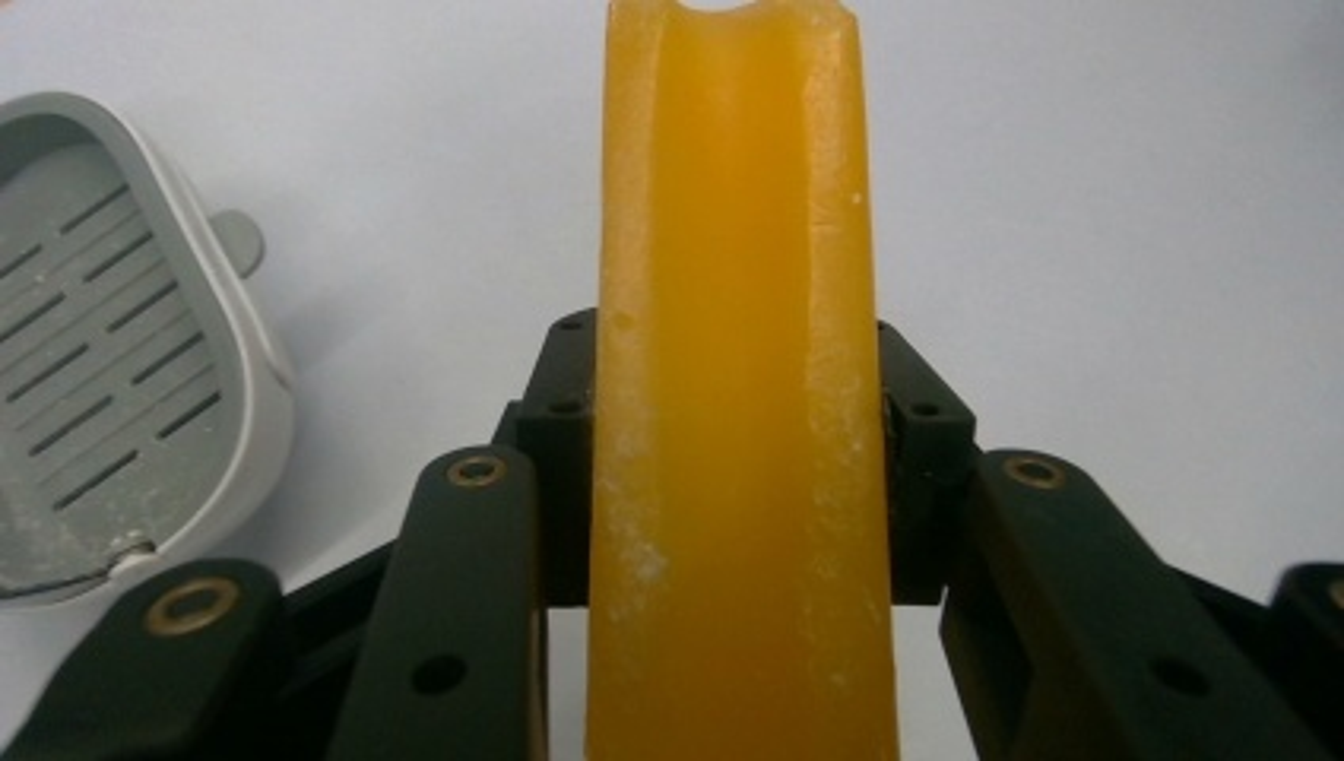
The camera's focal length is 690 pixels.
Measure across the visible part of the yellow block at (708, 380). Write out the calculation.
Physical size ~ 3.2 cm
Opposite edges: (597, 380), (876, 380)
Size in pixels = 876 - 597 = 279 px
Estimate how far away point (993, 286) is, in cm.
24.1
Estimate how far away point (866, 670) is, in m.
0.071
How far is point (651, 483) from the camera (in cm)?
7.6
